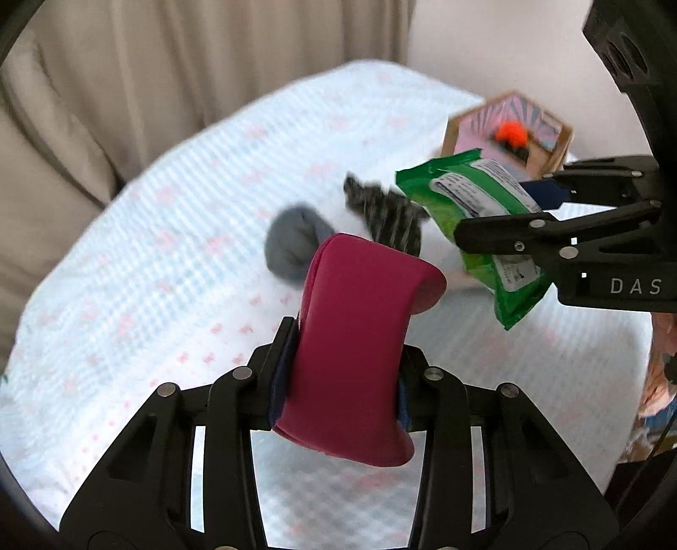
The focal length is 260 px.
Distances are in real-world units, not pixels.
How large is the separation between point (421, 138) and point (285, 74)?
1.420ft

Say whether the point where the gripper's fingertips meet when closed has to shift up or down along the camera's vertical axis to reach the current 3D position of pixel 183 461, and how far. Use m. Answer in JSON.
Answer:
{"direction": "down", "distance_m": 0.021}

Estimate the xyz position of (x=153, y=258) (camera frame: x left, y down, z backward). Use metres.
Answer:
(0.315, -0.008, -0.365)

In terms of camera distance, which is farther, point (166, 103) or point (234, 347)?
point (166, 103)

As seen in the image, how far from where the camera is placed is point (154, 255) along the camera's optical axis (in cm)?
36.8

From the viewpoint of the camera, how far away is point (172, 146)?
19.28 inches

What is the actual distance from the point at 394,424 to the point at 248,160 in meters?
0.495

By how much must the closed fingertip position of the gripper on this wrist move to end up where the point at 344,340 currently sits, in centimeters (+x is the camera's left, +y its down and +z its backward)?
(-0.2, -0.8, 4.5)

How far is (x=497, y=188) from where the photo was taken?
131mm

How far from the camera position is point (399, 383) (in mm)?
81

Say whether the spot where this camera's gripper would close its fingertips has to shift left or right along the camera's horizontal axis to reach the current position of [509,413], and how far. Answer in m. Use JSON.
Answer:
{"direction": "right", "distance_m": 0.048}

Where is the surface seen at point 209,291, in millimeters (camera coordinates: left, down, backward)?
(178, 40, -329)

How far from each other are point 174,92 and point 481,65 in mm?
893

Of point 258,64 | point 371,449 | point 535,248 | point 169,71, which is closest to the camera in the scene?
point 371,449

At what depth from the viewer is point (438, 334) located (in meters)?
0.279

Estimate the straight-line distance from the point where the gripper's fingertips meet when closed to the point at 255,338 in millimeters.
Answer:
197

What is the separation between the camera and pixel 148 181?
0.406 m

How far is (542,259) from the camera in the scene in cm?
9.0

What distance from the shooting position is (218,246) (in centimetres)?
36.8

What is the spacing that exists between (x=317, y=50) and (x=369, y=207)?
62.7cm

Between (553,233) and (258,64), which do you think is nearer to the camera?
(553,233)

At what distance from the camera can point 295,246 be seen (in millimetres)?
289

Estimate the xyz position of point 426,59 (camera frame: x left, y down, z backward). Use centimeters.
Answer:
(-32.3, -74.1, -69.2)

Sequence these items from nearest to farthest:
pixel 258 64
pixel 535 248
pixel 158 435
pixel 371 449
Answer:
pixel 158 435 < pixel 371 449 < pixel 535 248 < pixel 258 64

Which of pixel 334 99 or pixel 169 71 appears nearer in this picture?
pixel 169 71

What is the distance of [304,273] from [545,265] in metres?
0.237

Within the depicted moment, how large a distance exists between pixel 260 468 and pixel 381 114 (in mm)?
687
